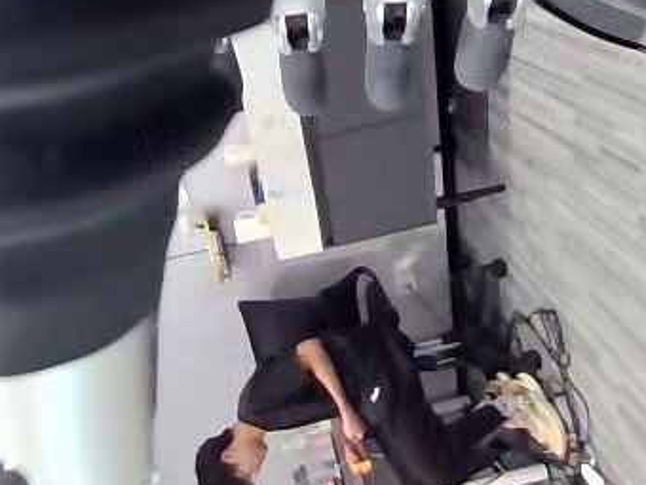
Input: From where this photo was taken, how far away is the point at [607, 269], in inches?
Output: 60 inches
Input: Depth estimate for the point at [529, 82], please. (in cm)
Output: 164 centimeters
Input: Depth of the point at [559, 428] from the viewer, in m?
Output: 1.94 meters
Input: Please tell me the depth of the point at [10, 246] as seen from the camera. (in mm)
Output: 61 millimeters
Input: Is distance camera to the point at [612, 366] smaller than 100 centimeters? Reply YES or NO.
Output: NO
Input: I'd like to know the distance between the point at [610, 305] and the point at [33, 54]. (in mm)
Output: 1662 millimeters
